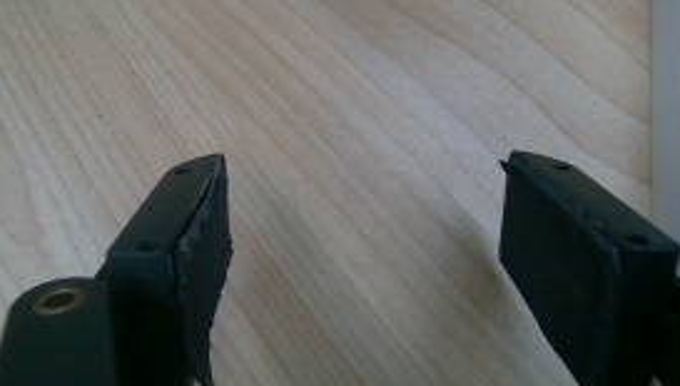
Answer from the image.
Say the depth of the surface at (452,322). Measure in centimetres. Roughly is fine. 11 centimetres
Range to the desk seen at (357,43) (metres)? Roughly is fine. 0.13 metres
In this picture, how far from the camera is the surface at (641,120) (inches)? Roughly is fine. 5 inches
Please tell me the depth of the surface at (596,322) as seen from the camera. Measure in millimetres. 70 millimetres
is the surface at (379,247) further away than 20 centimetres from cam no
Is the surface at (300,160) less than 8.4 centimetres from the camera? no
